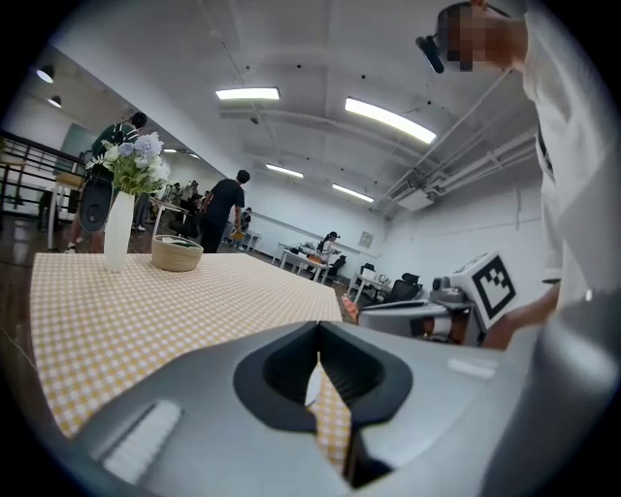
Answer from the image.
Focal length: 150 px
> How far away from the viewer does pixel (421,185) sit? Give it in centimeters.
261 cm
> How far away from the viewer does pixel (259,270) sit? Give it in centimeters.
87 cm
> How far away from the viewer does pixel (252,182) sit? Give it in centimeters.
539 cm
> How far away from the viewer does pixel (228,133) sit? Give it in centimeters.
323 cm
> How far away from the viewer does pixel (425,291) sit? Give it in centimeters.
230 cm
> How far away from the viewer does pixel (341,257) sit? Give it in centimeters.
514 cm
